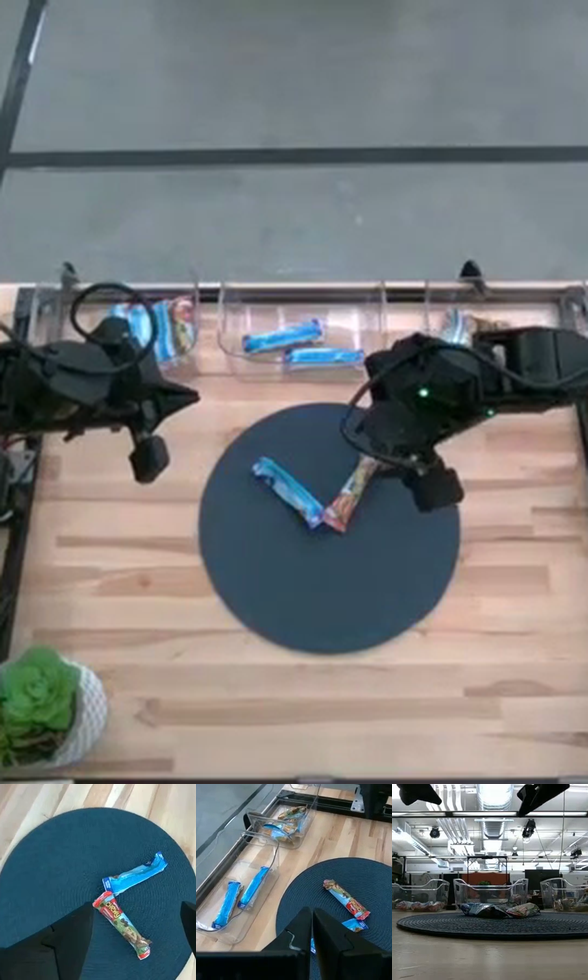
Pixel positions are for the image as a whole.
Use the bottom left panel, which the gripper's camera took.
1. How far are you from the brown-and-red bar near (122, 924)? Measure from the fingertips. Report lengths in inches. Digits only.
7.8
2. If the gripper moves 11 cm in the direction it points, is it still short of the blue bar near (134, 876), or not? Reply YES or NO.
YES
